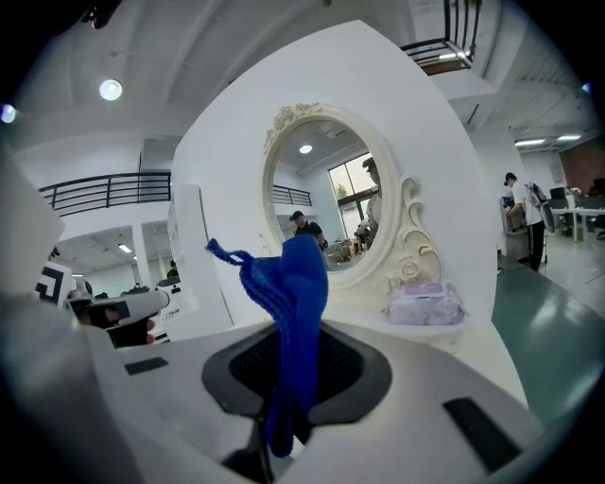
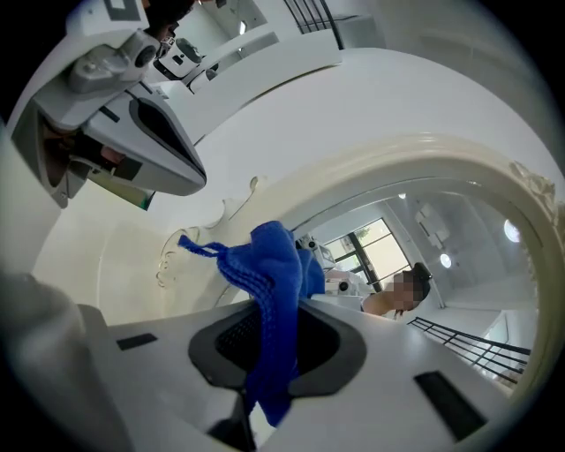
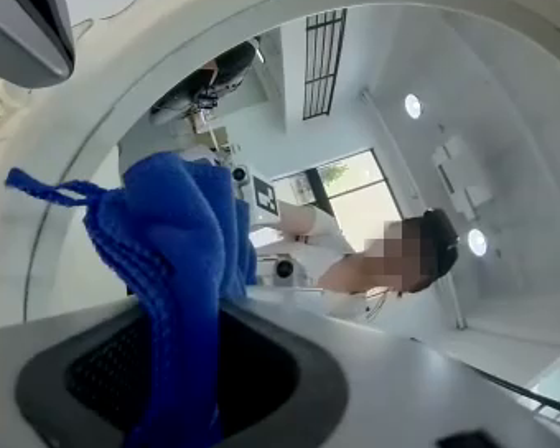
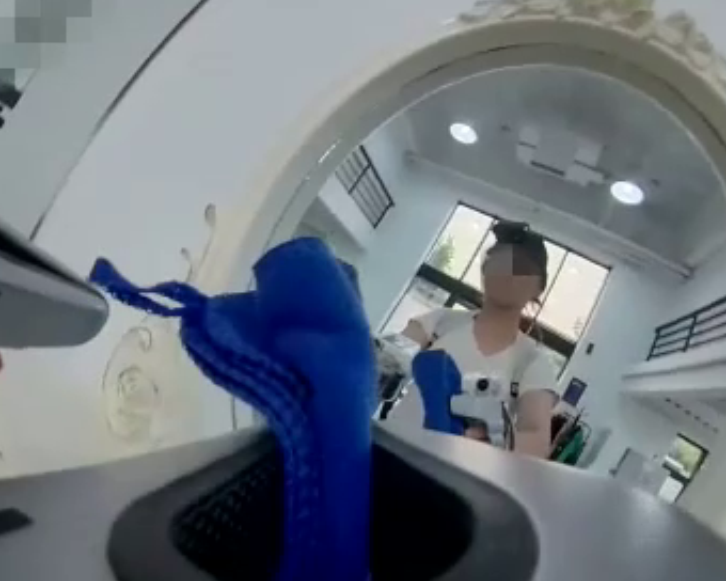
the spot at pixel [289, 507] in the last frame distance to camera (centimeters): 7.9
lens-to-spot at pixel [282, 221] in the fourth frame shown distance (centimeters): 33.8
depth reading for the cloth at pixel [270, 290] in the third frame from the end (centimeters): 8.6
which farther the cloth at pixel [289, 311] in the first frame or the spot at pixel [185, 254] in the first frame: spot at pixel [185, 254] in the first frame
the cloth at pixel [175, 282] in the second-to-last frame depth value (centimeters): 8.6
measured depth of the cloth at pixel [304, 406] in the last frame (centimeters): 9.0
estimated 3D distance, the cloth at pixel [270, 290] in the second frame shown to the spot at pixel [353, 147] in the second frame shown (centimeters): 16.7
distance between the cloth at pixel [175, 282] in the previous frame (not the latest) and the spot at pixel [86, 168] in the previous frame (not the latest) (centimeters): 15.8
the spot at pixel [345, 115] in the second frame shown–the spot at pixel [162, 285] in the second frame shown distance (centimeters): 45.1
